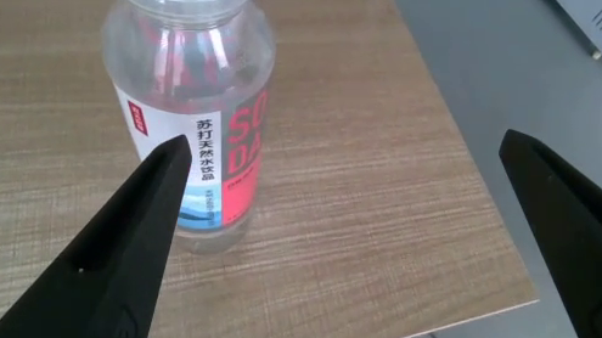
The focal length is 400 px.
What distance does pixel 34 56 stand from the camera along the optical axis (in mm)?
305

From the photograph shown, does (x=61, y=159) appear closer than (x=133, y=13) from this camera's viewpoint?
No

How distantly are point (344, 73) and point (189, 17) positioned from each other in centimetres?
26.4

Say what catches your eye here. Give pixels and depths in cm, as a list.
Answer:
- bottle [187, 107]: 12.4 cm

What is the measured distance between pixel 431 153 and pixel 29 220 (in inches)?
11.43

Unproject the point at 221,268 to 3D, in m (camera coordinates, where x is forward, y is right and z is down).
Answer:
(0.257, -0.050, 0.064)

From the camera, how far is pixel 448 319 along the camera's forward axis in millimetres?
264

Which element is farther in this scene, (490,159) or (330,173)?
(490,159)

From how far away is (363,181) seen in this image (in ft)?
1.003

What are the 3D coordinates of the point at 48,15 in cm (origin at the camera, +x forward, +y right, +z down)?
(32.5, -20.5, -12.5)

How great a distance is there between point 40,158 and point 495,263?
328 mm

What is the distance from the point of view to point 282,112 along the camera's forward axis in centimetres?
32.2

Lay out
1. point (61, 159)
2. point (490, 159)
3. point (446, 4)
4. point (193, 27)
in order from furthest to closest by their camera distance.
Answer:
point (446, 4) > point (490, 159) > point (61, 159) > point (193, 27)

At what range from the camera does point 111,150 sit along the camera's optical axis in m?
0.281

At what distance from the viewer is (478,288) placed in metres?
0.278

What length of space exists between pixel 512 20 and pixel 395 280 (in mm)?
1848

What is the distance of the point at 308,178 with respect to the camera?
298mm

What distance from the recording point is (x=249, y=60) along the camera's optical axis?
0.127 meters
